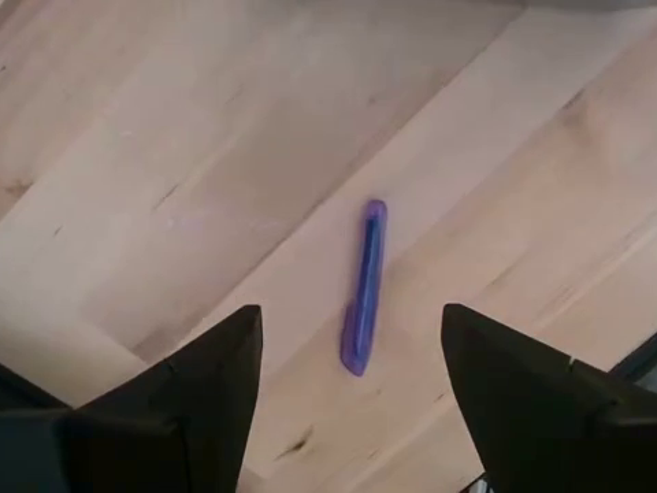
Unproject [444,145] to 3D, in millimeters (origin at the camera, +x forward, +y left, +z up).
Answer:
(204, -53, 46)

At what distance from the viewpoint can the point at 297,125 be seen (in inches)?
7.45

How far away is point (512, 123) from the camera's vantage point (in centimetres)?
20.6

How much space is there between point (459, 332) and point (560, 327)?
0.19 meters

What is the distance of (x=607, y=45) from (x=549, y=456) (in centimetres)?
20.3

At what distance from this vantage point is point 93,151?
17.8 cm

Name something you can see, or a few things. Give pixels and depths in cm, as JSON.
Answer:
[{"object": "purple marker", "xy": [363, 286], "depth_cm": 21.6}]

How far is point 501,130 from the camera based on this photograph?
0.21m

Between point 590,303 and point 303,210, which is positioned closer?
point 303,210

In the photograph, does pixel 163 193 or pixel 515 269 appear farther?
pixel 515 269

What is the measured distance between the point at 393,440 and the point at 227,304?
0.13 meters

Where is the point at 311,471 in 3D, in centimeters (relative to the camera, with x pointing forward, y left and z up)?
(25.8, 1.0, -13.2)

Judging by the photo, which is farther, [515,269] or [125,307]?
[515,269]

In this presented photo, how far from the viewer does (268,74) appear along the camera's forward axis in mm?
181

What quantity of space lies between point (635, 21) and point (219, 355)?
23.2 cm

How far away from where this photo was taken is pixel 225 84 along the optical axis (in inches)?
7.04

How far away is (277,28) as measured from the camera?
0.575ft

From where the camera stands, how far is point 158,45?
0.17m
